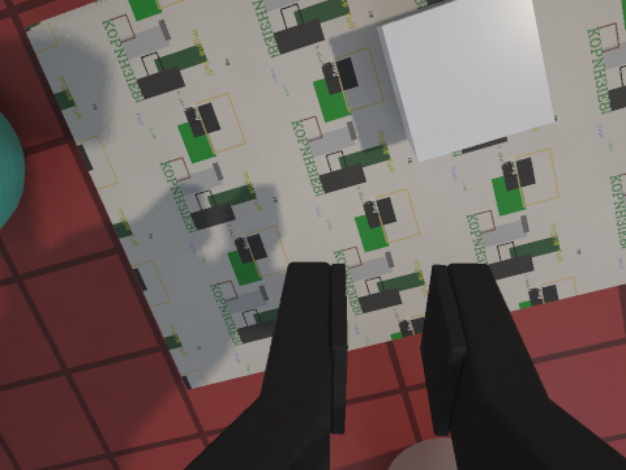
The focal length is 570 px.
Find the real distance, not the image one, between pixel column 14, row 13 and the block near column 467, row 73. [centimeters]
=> 17.5 centimeters
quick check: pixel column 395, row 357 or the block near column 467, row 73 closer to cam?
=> The block near column 467, row 73
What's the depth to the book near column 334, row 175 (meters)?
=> 0.219 meters
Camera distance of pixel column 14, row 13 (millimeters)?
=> 221 millimeters
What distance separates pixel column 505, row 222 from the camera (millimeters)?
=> 220 millimeters
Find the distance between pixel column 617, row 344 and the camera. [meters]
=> 0.251 meters
